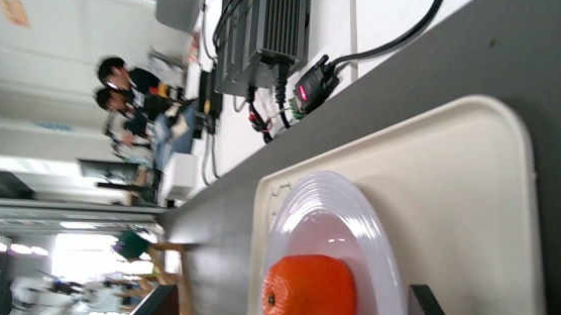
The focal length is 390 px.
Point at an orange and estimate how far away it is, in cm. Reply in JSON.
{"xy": [310, 289], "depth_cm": 26.6}
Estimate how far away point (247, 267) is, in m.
0.53
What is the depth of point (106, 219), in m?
1.31
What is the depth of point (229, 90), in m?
0.63
